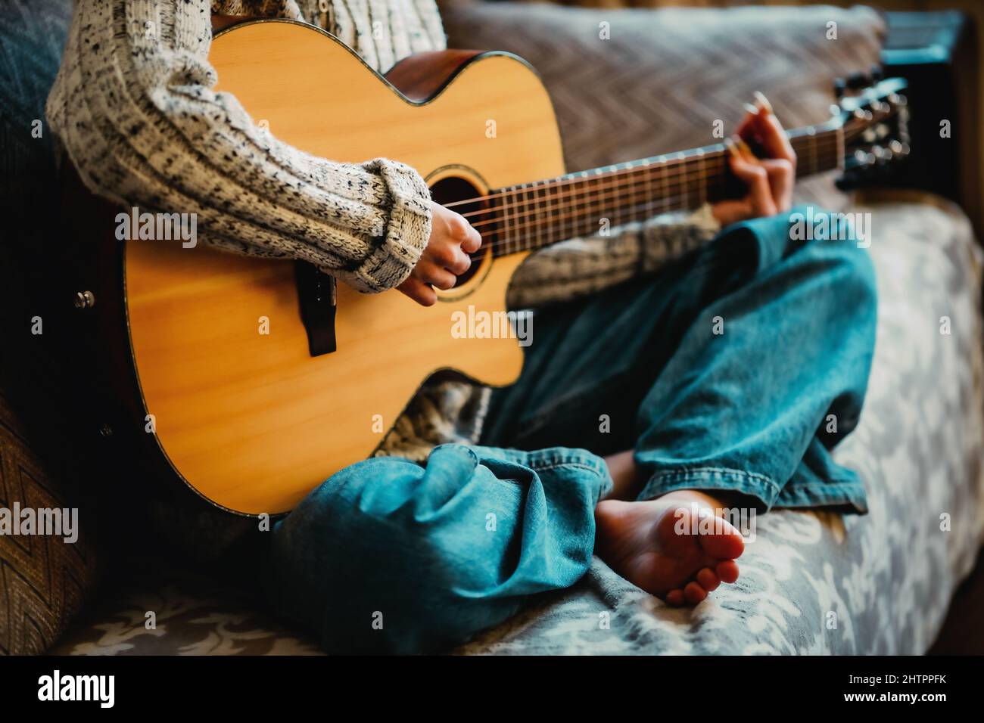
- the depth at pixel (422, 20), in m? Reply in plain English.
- Roughly 1.68 m from the viewpoint.
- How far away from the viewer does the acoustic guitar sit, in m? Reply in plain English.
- Maybe 1.46 m.
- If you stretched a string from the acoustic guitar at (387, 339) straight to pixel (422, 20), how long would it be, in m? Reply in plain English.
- approx 0.45 m
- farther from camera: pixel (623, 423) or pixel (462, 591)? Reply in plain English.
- Pixel (623, 423).
